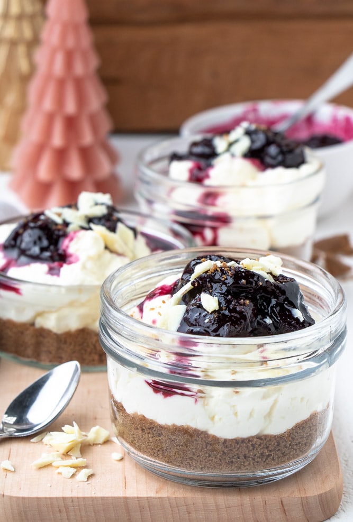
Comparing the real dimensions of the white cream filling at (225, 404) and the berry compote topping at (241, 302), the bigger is the white cream filling.
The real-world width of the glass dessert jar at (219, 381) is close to 3.8 inches.
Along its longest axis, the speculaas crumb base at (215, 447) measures 3.0 inches.
